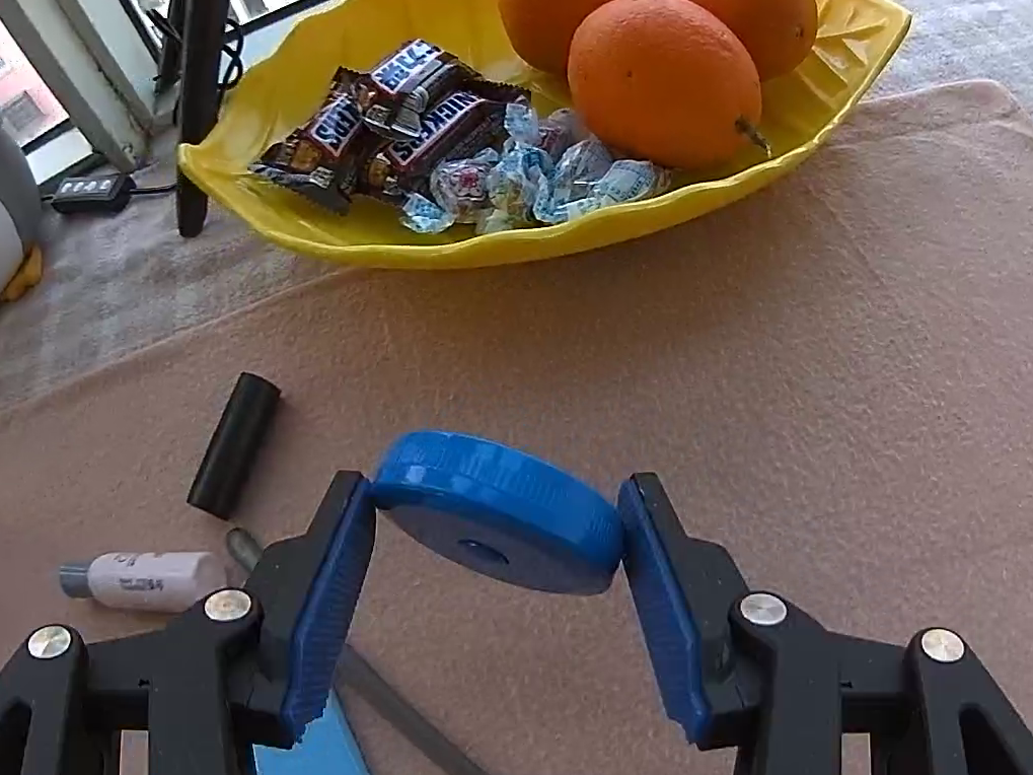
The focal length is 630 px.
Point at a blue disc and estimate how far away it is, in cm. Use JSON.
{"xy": [488, 506], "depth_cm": 9.5}
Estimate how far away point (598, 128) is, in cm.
21.7
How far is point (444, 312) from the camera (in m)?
0.226
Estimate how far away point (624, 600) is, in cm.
16.2
